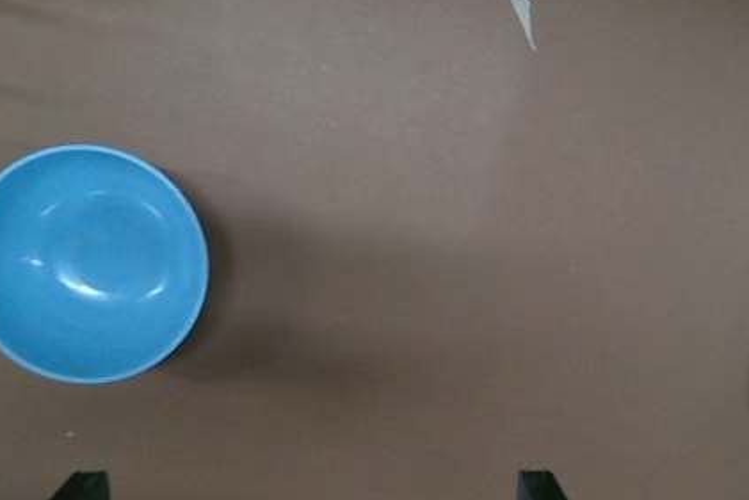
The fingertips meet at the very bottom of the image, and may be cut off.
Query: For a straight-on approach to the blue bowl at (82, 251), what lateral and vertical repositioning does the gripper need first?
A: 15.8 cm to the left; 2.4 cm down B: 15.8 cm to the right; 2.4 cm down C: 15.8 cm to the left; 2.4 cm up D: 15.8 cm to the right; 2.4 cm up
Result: C: 15.8 cm to the left; 2.4 cm up
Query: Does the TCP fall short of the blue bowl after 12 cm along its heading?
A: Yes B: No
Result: A: Yes
